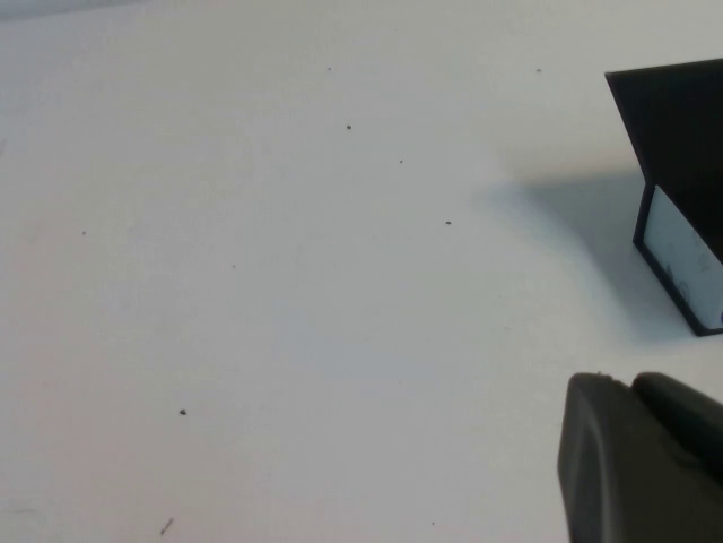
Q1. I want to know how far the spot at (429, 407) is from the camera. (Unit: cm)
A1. 31.3

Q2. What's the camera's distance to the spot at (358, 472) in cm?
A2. 29.4

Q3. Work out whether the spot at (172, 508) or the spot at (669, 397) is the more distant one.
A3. spot at (172, 508)

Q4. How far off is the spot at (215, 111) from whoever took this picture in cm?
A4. 57.1

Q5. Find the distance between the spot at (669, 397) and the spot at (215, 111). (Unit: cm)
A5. 52.3

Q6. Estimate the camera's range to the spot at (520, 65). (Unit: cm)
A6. 55.1

